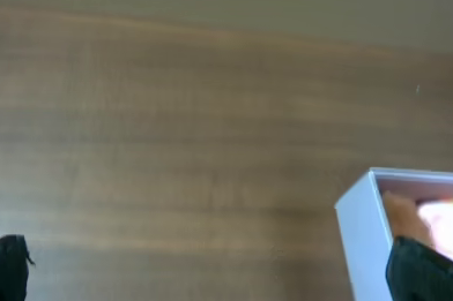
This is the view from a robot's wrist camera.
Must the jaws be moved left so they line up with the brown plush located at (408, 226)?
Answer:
No
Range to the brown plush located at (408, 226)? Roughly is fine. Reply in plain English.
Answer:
Along the camera's viewing axis, the brown plush located at (408, 226) is 37 cm out.
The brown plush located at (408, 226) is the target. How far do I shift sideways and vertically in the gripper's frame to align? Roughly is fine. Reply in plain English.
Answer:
In the gripper frame, pointing the fingers straight at the brown plush located at (408, 226) calls for a shift of 20 cm right and 18 cm down.
